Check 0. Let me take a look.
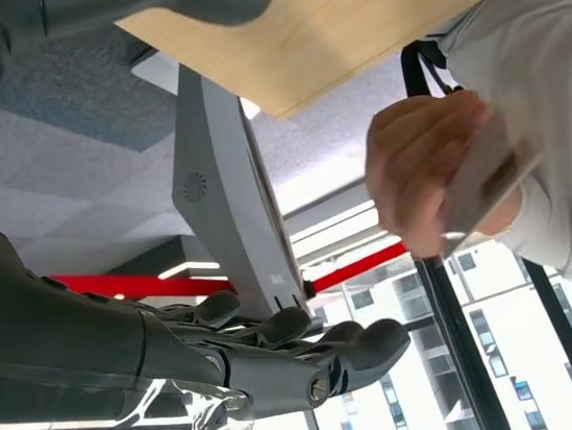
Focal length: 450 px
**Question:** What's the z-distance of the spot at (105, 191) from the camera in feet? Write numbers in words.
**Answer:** eight feet

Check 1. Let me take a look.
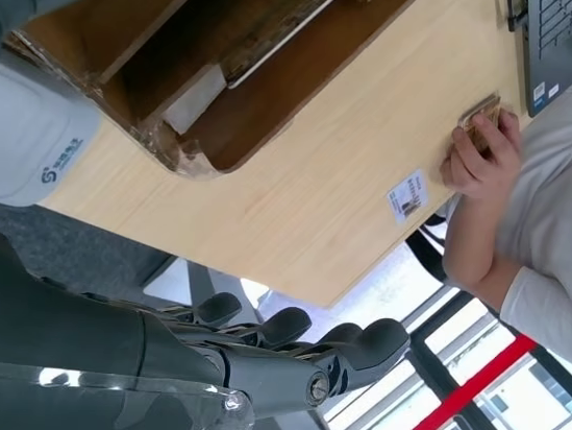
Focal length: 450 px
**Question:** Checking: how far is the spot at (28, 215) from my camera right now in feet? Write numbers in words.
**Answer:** four feet

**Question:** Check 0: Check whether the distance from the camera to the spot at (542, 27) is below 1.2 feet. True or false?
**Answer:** false

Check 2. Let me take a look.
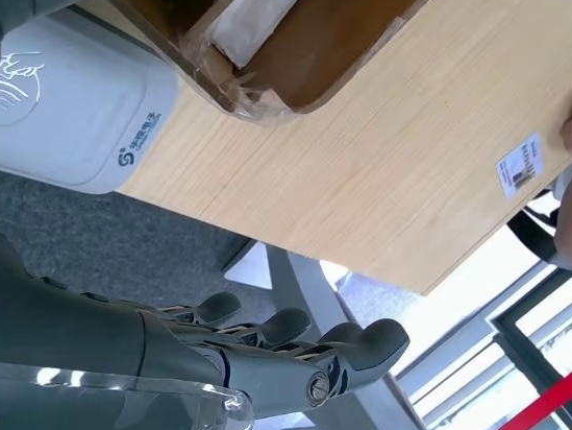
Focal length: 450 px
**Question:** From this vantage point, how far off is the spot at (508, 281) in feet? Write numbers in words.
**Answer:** ten feet

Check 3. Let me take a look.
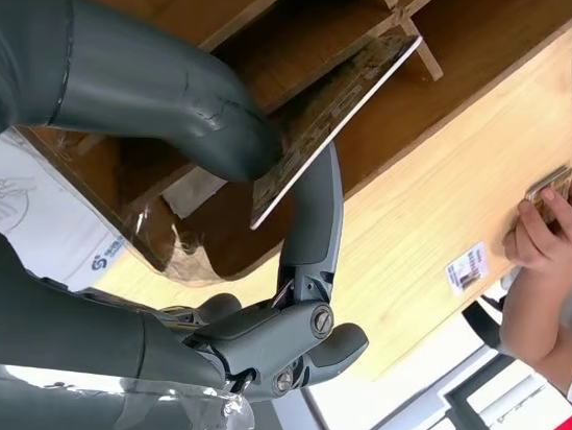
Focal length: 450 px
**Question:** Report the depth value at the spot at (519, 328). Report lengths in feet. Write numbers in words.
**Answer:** two feet

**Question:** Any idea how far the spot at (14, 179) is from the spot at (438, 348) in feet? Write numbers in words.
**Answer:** ten feet

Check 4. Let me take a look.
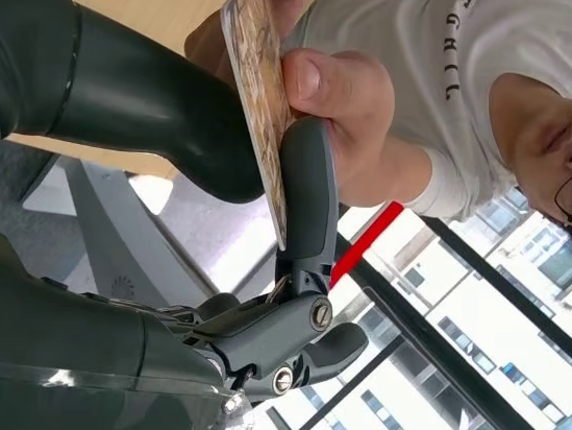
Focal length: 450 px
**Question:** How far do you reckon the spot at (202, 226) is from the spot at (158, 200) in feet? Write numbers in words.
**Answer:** two feet

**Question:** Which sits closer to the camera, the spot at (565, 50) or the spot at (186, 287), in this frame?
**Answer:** the spot at (565, 50)

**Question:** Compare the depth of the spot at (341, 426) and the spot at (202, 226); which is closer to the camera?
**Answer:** the spot at (202, 226)

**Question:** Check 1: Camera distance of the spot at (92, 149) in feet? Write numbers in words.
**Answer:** one foot

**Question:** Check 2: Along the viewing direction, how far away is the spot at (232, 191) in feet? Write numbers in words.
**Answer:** one foot

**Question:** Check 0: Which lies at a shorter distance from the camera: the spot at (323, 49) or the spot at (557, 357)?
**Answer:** the spot at (323, 49)

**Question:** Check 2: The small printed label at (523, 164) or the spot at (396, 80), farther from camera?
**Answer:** the small printed label at (523, 164)

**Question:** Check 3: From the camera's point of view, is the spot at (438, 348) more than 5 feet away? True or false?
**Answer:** true

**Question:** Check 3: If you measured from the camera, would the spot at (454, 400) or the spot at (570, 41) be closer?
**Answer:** the spot at (570, 41)

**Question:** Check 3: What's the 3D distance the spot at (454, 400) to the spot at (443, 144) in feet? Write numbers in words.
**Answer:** eleven feet

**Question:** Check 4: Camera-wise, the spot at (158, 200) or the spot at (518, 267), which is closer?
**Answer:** the spot at (158, 200)

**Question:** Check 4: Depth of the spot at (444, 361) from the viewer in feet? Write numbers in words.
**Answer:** eleven feet

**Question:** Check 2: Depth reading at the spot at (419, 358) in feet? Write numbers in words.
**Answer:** eleven feet

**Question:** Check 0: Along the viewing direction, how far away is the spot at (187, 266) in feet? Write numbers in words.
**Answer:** eleven feet

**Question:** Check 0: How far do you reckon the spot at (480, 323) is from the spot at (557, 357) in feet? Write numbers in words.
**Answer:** two feet

